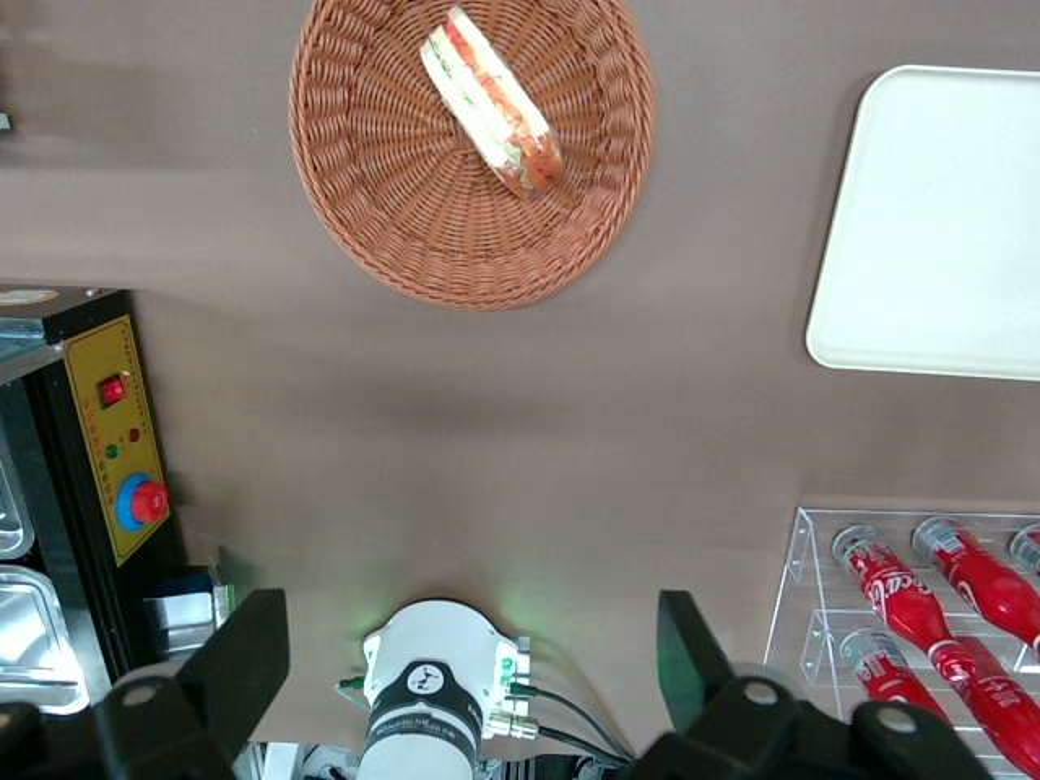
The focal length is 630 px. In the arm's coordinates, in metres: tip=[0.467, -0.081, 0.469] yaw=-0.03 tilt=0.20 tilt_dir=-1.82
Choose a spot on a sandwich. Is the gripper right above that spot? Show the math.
Sandwich: pixel (507, 129)
Where the gripper would land: (527, 291)
Offset right in the image ≈ -0.010 m
Offset up in the image ≈ 0.129 m
Image right, in the arm's axes = (cos(yaw), sin(yaw)) = (cos(-0.03), sin(-0.03)) = (1.000, -0.030)
Image up, in the arm's axes = (-sin(yaw), cos(yaw)) = (0.030, 1.000)
Move = offset right × image right + offset up × image up = -0.010 × (1.000, -0.030) + 0.129 × (0.030, 1.000) = (-0.006, 0.129) m
Target = tip + move = (0.467, -0.081) + (-0.006, 0.129) = (0.461, 0.048) m
Distance to move = √((-0.006)² + 0.129²) = 0.129 m
Lined up (within 0.02 m)? 0.129 ≥ 0.02, so no
